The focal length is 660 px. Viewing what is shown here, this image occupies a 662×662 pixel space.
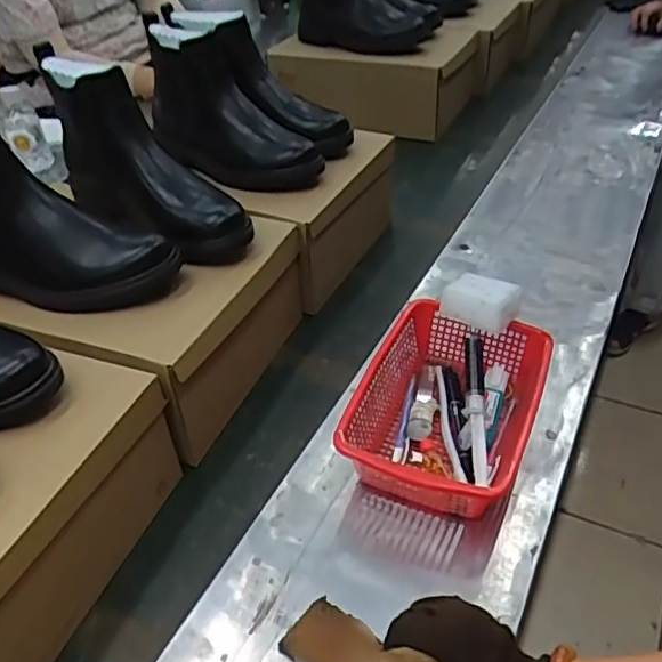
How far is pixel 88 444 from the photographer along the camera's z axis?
1.712 feet

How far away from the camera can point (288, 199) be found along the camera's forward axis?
80.6cm

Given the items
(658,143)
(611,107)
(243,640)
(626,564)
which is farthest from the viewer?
(626,564)

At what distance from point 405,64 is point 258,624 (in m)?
0.957

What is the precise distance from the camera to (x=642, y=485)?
150.4 cm

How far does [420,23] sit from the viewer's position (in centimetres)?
115.9

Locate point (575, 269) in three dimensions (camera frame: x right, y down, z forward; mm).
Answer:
(319, -80, 856)

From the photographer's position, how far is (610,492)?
1.490 meters

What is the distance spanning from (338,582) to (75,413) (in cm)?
24.7

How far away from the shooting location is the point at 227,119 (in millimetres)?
802

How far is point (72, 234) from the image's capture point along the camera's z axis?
2.050 ft

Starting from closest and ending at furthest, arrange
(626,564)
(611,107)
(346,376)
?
(346,376) < (611,107) < (626,564)

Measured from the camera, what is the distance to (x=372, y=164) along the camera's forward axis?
888 mm

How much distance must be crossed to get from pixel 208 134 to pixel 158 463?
430mm

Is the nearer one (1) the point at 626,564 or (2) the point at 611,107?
(2) the point at 611,107

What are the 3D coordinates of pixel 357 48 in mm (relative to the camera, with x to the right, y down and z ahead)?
(47, -495, 1165)

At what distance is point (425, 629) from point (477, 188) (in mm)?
837

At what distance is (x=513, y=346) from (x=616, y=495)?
1007mm

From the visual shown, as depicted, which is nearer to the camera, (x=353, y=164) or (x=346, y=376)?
(x=346, y=376)

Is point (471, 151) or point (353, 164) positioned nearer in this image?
point (353, 164)

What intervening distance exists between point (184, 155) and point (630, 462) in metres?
1.258

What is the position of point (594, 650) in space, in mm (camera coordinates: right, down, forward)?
(492, 596, 1222)

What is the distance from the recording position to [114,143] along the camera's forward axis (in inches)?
26.75
